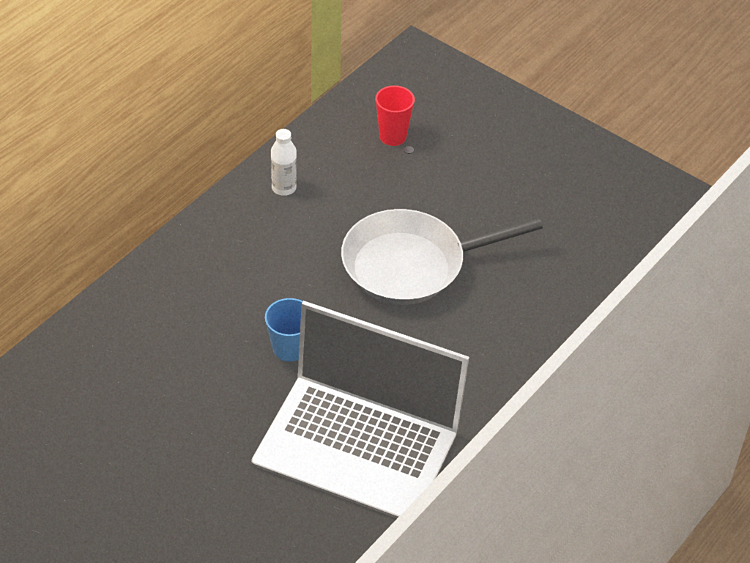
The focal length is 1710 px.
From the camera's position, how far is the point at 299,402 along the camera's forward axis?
3155 millimetres

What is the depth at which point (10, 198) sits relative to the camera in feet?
11.543

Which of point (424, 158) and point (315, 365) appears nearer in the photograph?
point (315, 365)

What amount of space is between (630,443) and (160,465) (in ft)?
2.821

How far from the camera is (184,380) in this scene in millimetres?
3196

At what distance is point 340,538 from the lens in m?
2.976

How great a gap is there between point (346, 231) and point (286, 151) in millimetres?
202

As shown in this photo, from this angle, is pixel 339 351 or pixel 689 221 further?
pixel 339 351

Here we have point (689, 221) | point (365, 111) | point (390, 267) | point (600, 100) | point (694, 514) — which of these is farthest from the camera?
point (600, 100)

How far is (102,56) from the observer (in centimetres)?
353.1

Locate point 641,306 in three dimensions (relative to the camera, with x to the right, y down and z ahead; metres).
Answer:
(0.428, 0.041, 2.740)

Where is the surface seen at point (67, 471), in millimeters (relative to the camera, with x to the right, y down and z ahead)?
(-550, 339, 3051)

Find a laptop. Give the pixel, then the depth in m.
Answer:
[365,413], 3.143 m

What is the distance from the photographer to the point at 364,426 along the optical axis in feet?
10.249

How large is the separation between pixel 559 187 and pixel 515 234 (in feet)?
0.745

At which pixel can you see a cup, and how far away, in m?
(285, 328), 3.258 m

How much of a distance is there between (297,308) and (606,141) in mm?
851

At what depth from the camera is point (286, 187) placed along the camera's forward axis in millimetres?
3506

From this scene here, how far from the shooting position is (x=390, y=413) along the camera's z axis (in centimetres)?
314.6
